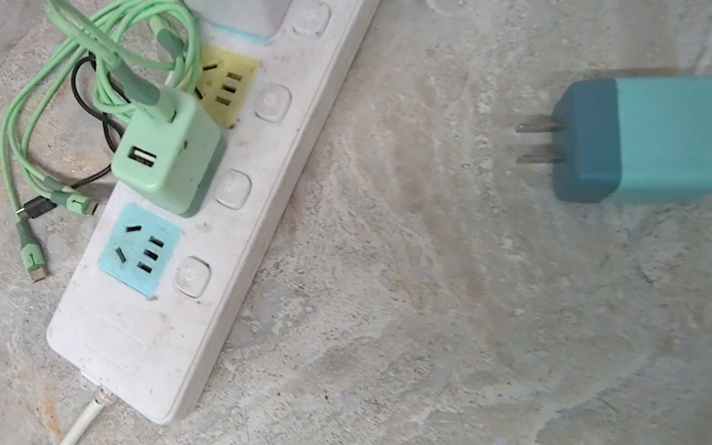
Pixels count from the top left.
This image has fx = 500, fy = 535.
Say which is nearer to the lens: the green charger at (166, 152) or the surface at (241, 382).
green charger at (166, 152)
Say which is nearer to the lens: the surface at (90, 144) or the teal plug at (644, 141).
teal plug at (644, 141)
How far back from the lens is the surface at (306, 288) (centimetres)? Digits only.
24.4
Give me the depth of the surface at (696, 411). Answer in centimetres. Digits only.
23.0
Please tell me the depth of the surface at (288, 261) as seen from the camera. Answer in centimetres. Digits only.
24.7
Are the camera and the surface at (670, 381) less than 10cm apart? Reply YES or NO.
NO
